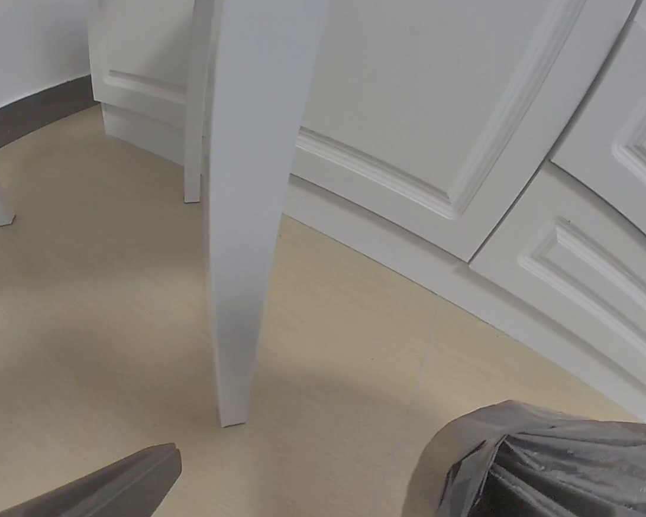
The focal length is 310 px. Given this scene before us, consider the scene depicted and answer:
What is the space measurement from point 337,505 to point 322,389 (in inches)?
4.94

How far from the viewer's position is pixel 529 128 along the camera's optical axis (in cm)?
29.3

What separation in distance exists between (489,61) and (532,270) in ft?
0.884

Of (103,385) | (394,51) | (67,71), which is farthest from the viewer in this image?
(67,71)

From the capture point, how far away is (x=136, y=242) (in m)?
0.408

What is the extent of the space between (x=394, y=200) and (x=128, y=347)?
382 mm

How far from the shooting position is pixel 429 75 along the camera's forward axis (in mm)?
312

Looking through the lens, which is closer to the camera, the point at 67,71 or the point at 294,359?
the point at 294,359

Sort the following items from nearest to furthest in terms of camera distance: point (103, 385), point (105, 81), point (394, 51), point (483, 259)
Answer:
point (103, 385) < point (394, 51) < point (483, 259) < point (105, 81)

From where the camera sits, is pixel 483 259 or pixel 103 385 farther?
pixel 483 259

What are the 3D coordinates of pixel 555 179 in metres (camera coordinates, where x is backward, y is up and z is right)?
(-0.304, 0.099, 0.268)

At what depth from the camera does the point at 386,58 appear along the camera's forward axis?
0.322 meters

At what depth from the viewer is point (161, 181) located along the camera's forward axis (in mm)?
524

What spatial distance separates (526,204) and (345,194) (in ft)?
0.799

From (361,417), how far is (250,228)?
0.283m

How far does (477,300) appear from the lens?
0.454 m

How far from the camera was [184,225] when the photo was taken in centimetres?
45.7

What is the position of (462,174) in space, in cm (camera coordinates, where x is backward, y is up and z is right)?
(-35.8, 10.6, 17.0)

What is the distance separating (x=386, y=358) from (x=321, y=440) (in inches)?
5.46

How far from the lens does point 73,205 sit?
0.428 m

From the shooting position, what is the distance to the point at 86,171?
499 mm

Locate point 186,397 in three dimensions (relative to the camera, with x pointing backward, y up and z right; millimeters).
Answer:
(-275, -139, -140)

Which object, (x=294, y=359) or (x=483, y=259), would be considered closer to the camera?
(x=294, y=359)
